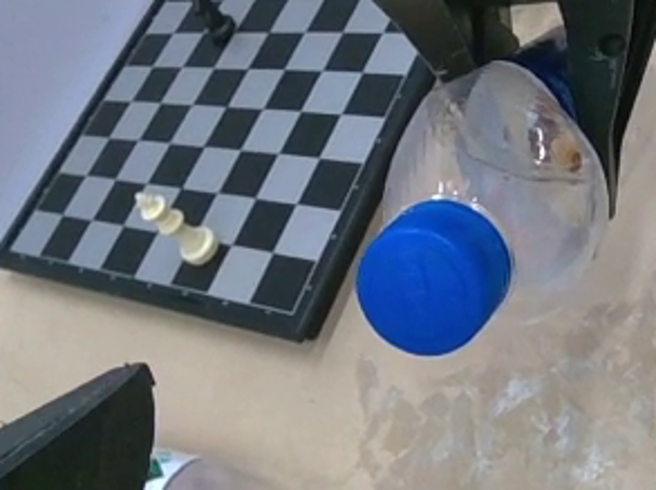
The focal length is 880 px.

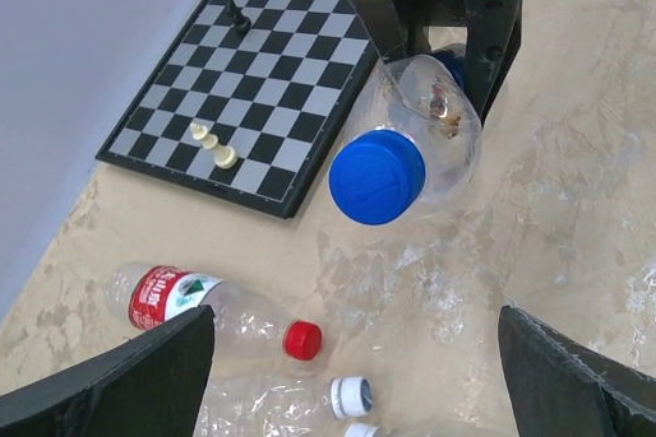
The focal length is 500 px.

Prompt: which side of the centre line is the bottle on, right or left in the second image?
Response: left

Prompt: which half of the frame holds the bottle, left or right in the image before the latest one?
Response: right

